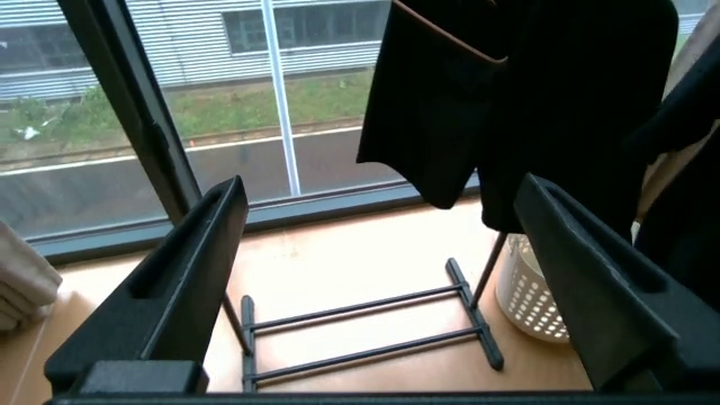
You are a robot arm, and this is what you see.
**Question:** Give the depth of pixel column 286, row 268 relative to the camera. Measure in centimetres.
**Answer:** Pixel column 286, row 268 is at a depth of 135.4 cm.

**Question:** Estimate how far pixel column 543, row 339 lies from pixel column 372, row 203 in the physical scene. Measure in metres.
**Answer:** Straight-line distance, pixel column 372, row 203 to pixel column 543, row 339: 0.779 m.

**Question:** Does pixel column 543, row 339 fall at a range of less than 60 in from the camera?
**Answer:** Yep

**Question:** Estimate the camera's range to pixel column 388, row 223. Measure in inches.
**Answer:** Pixel column 388, row 223 appears at a camera distance of 59.7 in.

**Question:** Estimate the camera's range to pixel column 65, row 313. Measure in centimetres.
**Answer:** The camera sees pixel column 65, row 313 at a depth of 121.9 cm.

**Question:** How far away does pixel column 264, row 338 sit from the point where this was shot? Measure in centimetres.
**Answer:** In camera coordinates, pixel column 264, row 338 has a depth of 119.0 cm.

